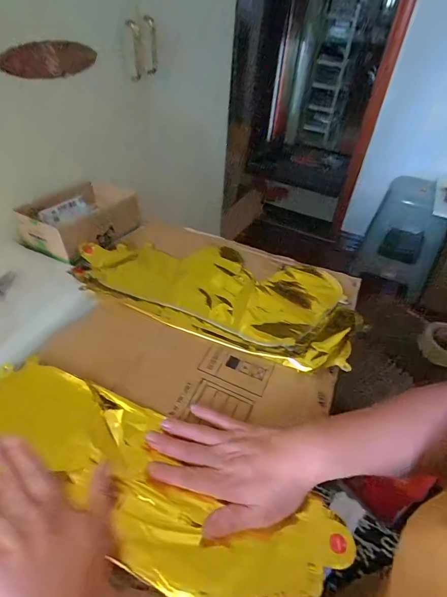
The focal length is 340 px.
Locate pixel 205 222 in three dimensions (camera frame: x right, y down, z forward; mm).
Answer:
(-34, -146, 653)

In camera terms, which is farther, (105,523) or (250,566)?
(250,566)

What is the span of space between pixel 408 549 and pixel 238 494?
14.0 cm

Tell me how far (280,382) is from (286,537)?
0.165m

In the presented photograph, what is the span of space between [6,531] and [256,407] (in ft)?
0.841

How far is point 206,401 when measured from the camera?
404mm

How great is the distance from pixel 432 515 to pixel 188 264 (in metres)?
0.461

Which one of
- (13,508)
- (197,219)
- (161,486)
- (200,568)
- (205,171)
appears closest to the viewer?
(13,508)

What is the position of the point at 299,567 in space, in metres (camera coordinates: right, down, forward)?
(0.066, 0.233, 0.294)

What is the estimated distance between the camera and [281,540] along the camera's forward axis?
30.8 cm

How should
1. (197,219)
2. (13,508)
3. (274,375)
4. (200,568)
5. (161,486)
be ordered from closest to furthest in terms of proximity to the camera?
1. (13,508)
2. (200,568)
3. (161,486)
4. (274,375)
5. (197,219)

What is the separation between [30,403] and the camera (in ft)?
1.258

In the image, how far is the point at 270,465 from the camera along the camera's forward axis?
1.032ft

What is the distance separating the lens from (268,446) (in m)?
0.330

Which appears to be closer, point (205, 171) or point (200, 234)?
point (205, 171)

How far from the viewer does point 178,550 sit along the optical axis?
0.296m

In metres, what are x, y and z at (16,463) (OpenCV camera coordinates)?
(-0.178, 0.141, 0.291)

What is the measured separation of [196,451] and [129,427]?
8.0 cm

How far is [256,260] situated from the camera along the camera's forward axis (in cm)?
65.7

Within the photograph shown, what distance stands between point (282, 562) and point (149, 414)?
0.191 metres

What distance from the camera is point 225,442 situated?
1.150ft

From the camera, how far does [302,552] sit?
11.83 inches

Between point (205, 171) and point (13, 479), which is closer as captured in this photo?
point (13, 479)
